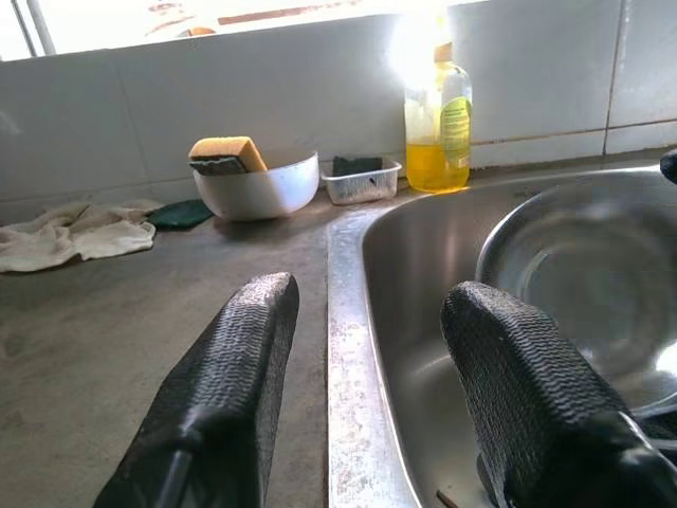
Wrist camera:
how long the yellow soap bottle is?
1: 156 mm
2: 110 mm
1
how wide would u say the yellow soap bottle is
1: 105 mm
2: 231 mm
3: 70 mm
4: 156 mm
3
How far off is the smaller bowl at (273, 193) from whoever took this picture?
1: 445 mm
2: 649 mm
1
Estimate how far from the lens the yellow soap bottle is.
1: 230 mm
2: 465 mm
2
